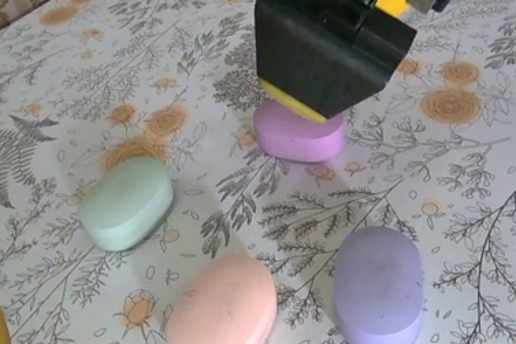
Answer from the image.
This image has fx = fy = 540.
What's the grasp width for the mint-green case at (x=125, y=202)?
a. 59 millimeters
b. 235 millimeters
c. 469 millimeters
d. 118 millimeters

a.

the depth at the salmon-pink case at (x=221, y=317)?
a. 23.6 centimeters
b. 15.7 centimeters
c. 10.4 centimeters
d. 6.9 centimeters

a.

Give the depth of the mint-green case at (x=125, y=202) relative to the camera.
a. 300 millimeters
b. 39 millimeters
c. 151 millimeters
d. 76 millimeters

a.

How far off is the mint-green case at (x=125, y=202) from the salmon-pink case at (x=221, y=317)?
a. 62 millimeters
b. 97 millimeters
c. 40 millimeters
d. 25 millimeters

b.

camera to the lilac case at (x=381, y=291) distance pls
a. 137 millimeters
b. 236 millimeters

b.

